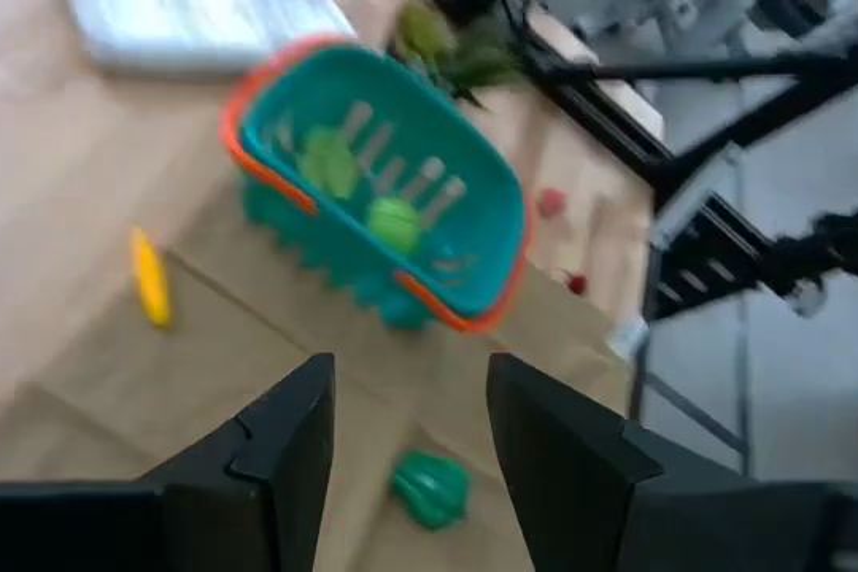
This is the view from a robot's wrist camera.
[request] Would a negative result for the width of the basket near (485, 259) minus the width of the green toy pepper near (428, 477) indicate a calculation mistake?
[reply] Yes.
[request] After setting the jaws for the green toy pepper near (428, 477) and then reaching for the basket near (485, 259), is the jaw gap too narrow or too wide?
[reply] Too narrow.
